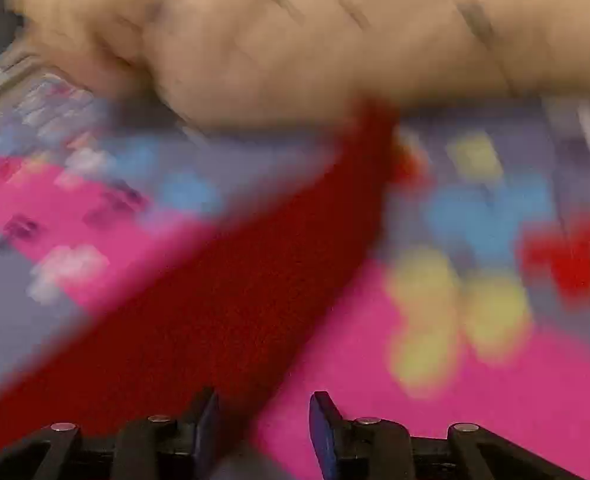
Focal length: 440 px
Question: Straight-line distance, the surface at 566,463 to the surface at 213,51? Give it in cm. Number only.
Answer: 35.4

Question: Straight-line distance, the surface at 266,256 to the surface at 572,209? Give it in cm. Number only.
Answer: 18.5

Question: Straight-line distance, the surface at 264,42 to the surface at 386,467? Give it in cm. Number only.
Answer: 31.5

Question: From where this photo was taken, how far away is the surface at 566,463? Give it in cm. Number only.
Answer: 12.7

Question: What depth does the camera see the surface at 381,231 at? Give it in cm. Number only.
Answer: 25.7

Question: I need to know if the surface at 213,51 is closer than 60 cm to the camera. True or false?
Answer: true

